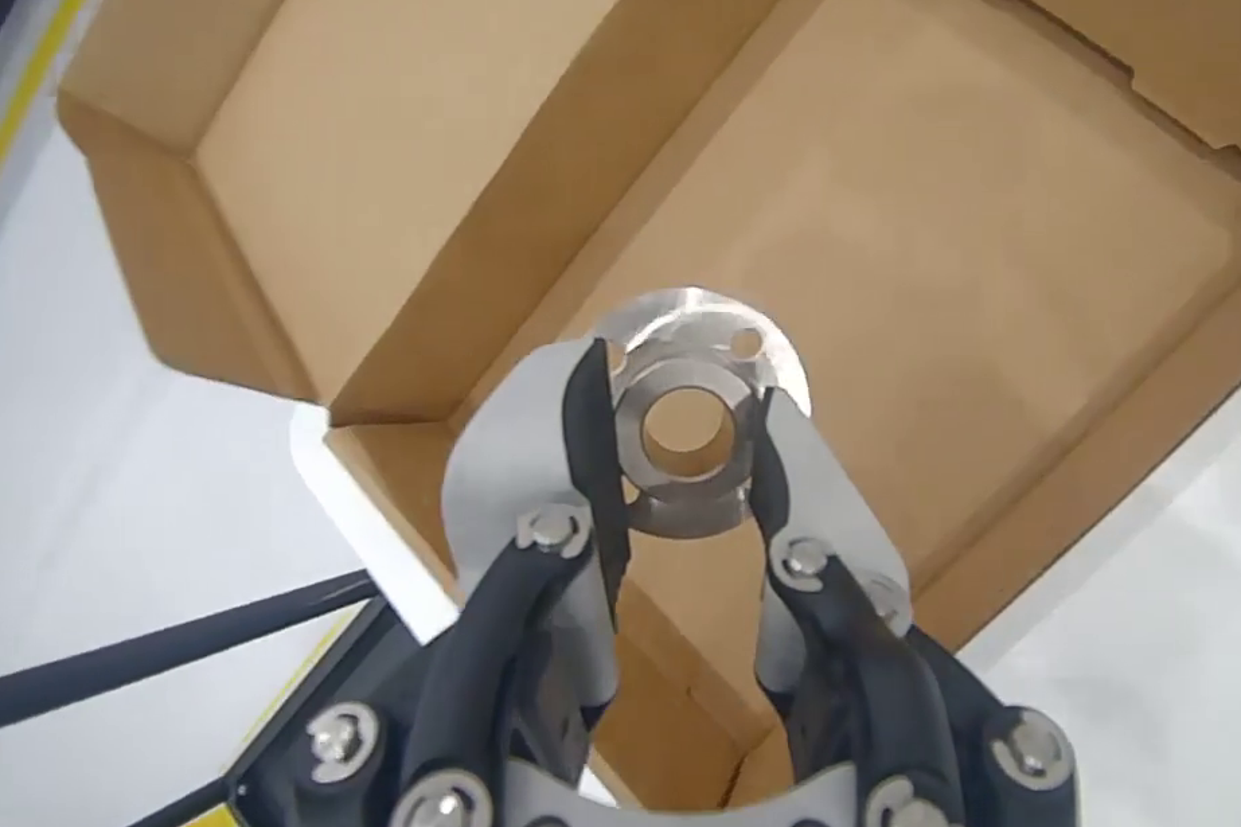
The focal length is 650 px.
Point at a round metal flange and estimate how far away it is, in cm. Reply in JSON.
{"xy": [674, 340], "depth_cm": 13.5}
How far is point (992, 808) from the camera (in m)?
0.07
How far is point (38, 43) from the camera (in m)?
1.26
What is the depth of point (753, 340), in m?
0.14
